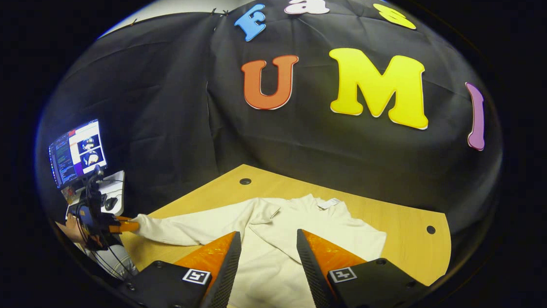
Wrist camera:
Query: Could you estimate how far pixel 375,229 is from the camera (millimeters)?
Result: 389 millimeters
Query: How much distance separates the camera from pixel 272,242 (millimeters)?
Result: 357 millimeters
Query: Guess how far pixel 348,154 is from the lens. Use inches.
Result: 22.5 inches
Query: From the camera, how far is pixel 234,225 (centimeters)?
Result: 41.7 centimeters
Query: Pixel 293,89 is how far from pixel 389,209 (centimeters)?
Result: 70.4 centimeters
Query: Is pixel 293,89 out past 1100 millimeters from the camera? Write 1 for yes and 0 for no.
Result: 0
